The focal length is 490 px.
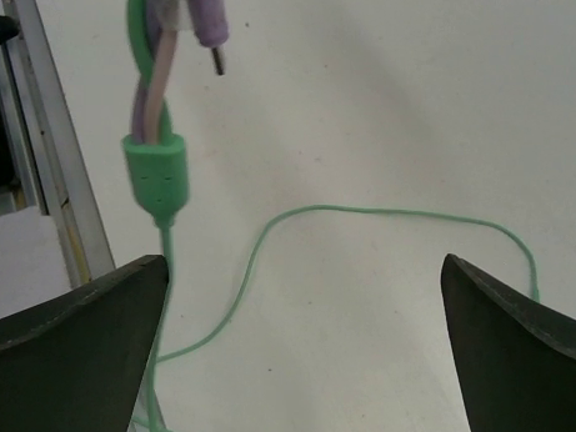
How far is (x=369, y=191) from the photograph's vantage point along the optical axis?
18.12 inches

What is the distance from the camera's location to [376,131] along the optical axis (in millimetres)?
495

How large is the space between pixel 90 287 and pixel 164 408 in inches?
11.07

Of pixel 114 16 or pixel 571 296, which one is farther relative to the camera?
pixel 114 16

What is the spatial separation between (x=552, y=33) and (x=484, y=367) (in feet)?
2.003

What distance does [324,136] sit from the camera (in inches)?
19.27

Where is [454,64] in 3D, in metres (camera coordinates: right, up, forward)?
(0.191, 0.174, 0.546)

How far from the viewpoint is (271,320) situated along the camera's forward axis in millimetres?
398

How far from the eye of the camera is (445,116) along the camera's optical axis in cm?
50.8

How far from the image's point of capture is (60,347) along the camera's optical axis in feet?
0.308

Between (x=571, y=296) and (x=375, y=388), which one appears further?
(x=571, y=296)

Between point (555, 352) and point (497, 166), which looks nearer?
point (555, 352)

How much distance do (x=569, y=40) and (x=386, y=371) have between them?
475mm

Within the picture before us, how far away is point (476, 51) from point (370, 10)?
0.137m

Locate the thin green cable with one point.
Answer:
[386, 211]

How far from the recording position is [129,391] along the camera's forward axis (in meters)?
0.126

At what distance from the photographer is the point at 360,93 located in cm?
51.9

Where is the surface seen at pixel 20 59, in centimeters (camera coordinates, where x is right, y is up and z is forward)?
(-28.2, 16.6, 53.3)

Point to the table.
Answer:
(424, 55)
